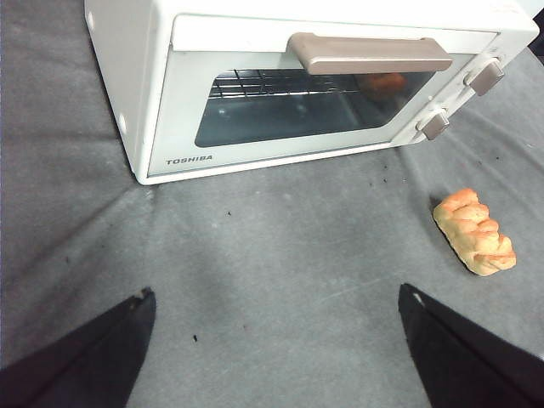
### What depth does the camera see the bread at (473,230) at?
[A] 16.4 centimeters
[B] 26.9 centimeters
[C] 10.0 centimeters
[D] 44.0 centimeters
D

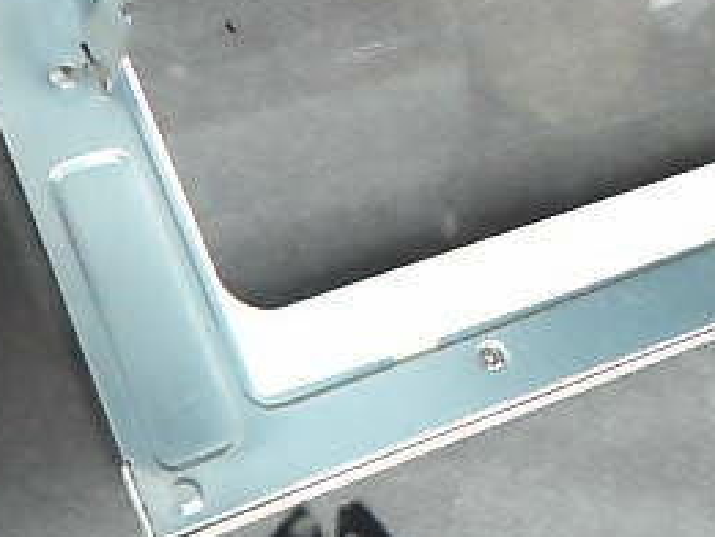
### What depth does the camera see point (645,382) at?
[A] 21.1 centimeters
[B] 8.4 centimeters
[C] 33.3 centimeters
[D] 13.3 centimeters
C

